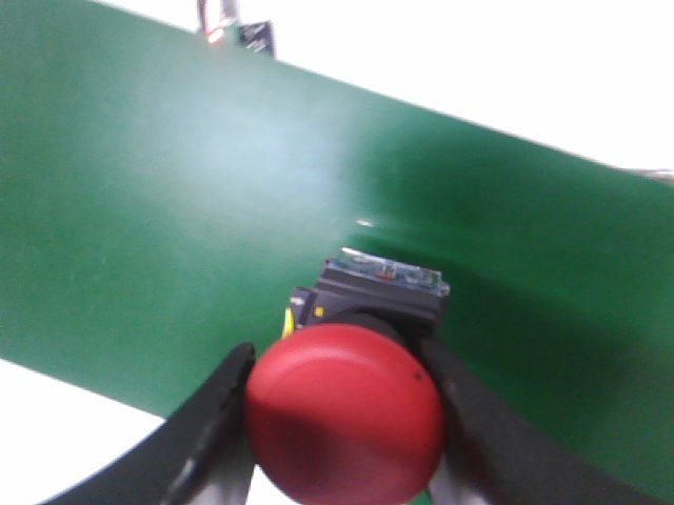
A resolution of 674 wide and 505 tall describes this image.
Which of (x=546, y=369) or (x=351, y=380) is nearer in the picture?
(x=351, y=380)

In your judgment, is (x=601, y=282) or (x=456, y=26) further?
(x=456, y=26)

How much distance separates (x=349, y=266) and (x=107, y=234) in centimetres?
12.3

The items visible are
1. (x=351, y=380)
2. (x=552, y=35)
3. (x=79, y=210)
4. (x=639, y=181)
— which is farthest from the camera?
(x=552, y=35)

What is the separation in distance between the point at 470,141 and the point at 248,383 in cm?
12.8

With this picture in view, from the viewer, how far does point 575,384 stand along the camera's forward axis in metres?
0.195

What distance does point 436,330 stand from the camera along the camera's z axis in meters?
0.125

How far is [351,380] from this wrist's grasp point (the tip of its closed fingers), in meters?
0.030

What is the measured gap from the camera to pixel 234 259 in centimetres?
20.2

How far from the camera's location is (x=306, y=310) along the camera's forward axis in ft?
0.397

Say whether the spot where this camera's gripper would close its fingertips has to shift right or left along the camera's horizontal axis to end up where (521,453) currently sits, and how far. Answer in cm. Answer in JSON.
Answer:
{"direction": "right", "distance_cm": 2.2}

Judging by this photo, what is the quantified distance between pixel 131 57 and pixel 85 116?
2.9cm

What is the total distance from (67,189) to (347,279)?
0.460 ft

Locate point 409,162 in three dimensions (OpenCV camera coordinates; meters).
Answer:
(0.027, -0.028, 0.189)

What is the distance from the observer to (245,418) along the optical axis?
0.092 metres

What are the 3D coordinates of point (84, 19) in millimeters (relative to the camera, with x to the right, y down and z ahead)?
(-93, -82, 195)

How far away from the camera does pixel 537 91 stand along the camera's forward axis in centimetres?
24.8

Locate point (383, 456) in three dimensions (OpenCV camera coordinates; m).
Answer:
(0.008, 0.036, 0.087)

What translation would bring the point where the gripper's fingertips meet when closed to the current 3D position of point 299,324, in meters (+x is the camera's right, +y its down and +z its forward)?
(-0.011, -0.012, 0.005)

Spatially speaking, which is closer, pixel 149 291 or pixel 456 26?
pixel 149 291

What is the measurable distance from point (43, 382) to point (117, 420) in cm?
4.8

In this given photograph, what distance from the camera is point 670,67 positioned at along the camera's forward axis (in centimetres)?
24.1

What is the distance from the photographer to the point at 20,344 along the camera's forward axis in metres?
0.218

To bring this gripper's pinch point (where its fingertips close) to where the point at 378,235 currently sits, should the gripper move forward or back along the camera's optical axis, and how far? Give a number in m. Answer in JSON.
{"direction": "forward", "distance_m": 0.078}

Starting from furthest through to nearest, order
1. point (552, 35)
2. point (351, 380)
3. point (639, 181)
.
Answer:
1. point (552, 35)
2. point (639, 181)
3. point (351, 380)

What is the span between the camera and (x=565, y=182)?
0.605 ft

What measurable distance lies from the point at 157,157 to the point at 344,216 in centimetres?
7.6
